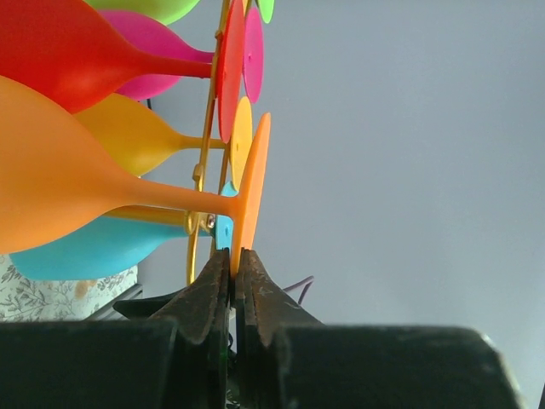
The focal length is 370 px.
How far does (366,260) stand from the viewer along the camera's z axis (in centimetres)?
84.8

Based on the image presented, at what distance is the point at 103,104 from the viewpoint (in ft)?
0.897

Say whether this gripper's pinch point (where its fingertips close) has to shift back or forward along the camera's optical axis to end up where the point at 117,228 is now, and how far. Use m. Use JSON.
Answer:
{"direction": "forward", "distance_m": 0.114}

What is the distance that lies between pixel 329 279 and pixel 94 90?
0.753 meters

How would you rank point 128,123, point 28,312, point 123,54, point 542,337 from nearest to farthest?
point 123,54 → point 128,123 → point 28,312 → point 542,337

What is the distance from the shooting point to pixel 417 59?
2.580ft

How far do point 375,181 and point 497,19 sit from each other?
1.285ft

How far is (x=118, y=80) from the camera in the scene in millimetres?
190

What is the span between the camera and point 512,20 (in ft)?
2.507

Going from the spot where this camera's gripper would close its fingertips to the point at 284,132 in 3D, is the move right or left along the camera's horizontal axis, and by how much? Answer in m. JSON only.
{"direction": "right", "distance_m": 0.040}

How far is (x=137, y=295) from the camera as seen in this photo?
2.920 feet

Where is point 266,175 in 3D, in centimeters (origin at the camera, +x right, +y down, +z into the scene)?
(-1.5, -6.7, 84.4)

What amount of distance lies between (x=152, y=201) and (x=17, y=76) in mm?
101

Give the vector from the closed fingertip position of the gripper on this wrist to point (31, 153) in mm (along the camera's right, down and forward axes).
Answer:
(-53, -35, -51)

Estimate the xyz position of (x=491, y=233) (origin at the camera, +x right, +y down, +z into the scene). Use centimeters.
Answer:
(46.5, 6.1, 81.6)

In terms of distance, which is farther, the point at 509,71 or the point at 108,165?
the point at 509,71

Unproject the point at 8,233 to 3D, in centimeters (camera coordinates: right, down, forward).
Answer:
(-7.5, 0.8, 9.7)

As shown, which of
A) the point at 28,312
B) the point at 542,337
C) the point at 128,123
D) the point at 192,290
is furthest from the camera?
the point at 542,337

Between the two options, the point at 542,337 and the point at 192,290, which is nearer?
the point at 192,290

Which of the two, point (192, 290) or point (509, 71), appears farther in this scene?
point (509, 71)

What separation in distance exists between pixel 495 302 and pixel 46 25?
3.096ft

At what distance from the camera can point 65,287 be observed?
0.598 metres

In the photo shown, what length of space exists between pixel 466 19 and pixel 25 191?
894 millimetres

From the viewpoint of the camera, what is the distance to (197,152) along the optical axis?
33.52 inches

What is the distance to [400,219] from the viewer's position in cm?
83.0

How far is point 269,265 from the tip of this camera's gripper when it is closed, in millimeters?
734

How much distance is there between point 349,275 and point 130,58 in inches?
29.69
